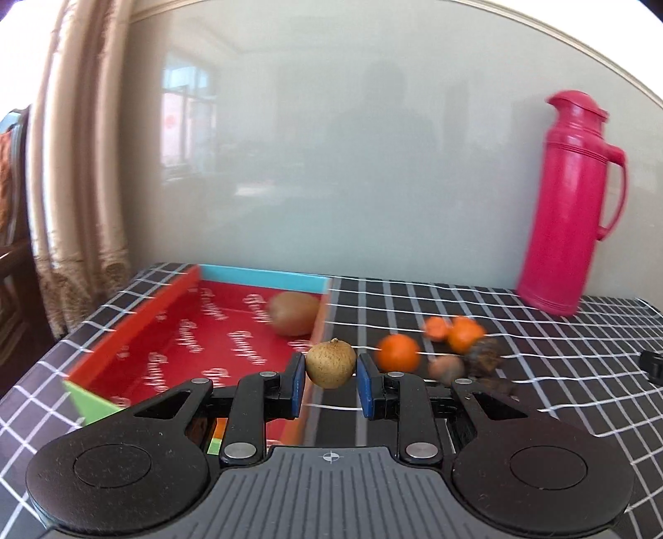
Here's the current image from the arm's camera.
(1) More than 30 inches between the camera and the pink thermos near column 570, row 203?
(A) Yes
(B) No
Solution: (B) No
(2) What's the range from the camera to point column 86, row 144?
(A) 8 inches
(B) 16 inches
Solution: (B) 16 inches
(3) What's the range from the camera to the red tray near column 174, row 332?
(A) 6 inches
(B) 25 inches
(C) 3 inches
(D) 12 inches
Solution: (D) 12 inches
(4) Let me check the distance from point column 337, row 302 to the checked worktop near column 580, row 373.
(A) 14 inches
(B) 20 inches
(C) 9 inches
(D) 30 inches
Solution: (A) 14 inches
